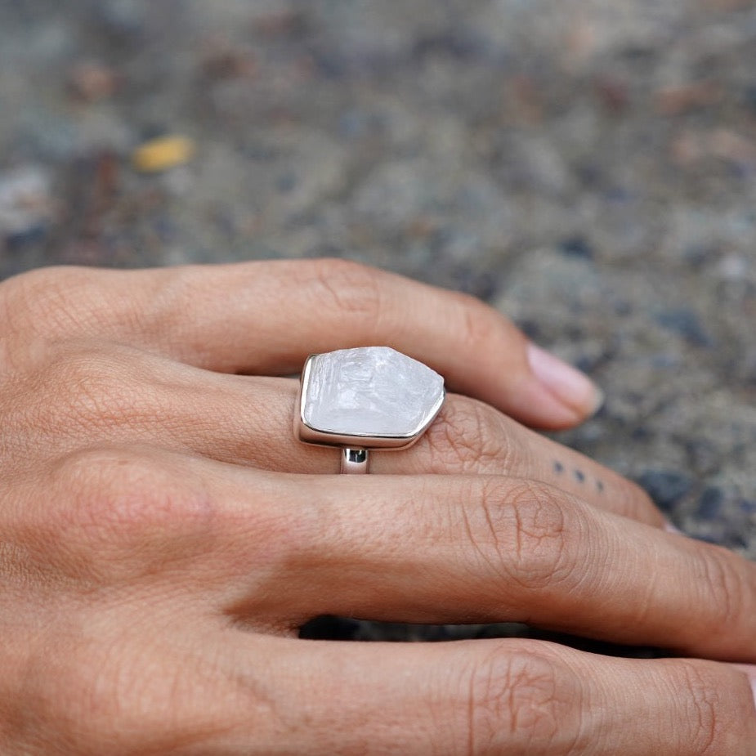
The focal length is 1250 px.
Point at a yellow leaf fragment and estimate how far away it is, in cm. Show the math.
Location: (163, 154)
Endpoints: (131, 162), (194, 145)
Size in pixels = √((194 - 131)² + (162 - 145)²) = 65 px
Actual size ≈ 1.3 cm
Depth = focal length × actual size / size in pixels = 1250 × 1.3 / 65 = 25.0 cm
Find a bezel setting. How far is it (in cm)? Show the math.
Location: (358, 439)
Endpoints: (294, 416), (430, 424)
Size in pixels = √((430 - 294)² + (424 - 416)²) = 136 px
Actual size ≈ 1.8 cm
Depth = focal length × actual size / size in pixels = 1250 × 1.8 / 136 = 16.5 cm
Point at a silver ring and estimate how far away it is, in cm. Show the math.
Location: (366, 402)
Endpoints: (294, 413), (445, 391)
Size in pixels = √((445 - 294)² + (413 - 391)²) = 153 px
Actual size ≈ 2.0 cm
Depth = focal length × actual size / size in pixels = 1250 × 2.0 / 153 = 16.3 cm
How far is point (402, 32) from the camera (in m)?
0.282
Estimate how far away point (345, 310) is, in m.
0.183
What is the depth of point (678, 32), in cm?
27.3
